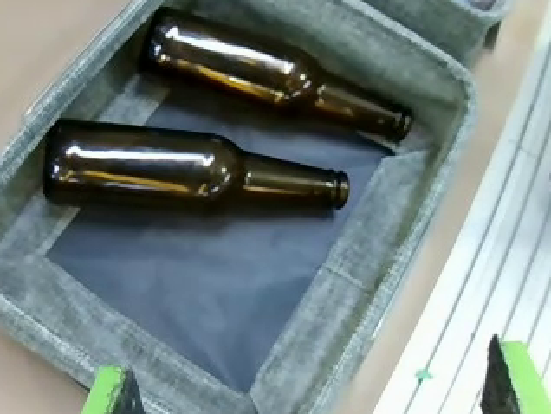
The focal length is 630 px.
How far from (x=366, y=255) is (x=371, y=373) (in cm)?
7.9

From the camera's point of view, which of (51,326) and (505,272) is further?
(505,272)

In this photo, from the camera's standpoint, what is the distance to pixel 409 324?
0.424 meters

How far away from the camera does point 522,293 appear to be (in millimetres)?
615

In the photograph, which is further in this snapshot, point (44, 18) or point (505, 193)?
point (505, 193)

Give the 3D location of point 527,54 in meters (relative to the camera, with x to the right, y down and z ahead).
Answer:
(0.238, -0.140, 0.545)

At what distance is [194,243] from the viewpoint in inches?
15.83

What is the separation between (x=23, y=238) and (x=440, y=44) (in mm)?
325

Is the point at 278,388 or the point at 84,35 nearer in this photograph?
the point at 278,388

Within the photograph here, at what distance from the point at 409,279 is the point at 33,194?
0.260m

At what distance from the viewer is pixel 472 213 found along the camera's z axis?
0.637m

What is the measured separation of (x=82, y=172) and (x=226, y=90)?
0.115 m

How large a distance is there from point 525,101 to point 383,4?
340 millimetres

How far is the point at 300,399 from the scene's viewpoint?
0.376 metres

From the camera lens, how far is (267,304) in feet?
1.307

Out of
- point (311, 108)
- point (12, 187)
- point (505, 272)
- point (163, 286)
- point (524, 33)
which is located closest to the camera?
point (12, 187)

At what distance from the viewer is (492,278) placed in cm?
61.5

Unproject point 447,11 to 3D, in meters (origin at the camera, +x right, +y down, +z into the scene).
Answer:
(0.126, -0.139, 0.426)

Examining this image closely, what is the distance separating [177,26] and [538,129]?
481 millimetres

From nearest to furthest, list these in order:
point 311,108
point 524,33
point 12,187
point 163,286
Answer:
point 12,187
point 163,286
point 311,108
point 524,33

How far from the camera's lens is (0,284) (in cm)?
35.4

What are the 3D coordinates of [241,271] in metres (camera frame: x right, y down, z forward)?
(-0.021, 0.041, 0.402)

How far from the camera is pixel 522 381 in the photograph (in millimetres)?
124
